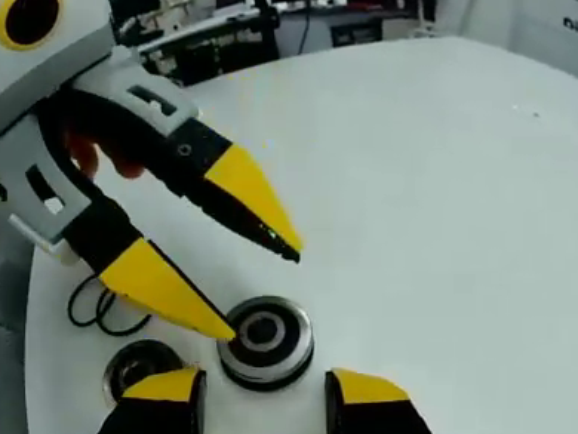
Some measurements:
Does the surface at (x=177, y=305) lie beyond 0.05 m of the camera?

Yep

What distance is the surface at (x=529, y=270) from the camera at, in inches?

~5.9 in

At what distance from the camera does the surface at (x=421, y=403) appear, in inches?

~4.3 in

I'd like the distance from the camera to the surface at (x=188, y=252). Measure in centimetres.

~19.6 cm

